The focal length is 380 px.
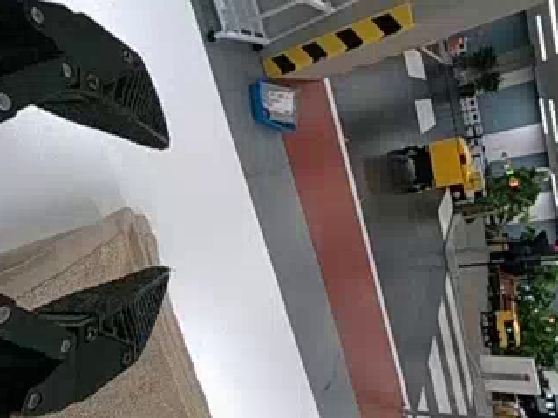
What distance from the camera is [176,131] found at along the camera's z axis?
34.7 cm

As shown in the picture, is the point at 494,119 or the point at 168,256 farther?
the point at 494,119

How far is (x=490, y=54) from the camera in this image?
39.809ft

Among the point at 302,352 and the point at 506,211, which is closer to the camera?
the point at 302,352

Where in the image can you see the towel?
(121, 262)

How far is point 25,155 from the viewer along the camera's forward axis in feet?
0.81

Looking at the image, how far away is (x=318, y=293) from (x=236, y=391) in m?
1.87

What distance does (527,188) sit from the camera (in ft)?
25.67

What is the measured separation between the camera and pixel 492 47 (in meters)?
12.07

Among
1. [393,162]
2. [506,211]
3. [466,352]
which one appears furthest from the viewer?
[506,211]

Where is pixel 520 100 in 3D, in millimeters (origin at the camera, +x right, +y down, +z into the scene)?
(8290, -3748, 12336)

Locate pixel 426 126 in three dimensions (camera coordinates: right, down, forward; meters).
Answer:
(2.604, -1.464, 6.493)

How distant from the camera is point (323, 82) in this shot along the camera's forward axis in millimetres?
2816

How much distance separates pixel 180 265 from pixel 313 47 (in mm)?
1794

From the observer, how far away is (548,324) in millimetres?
8934

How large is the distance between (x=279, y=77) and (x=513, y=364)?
6.75 metres

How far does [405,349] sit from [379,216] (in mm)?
1274

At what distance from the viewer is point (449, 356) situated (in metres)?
4.93
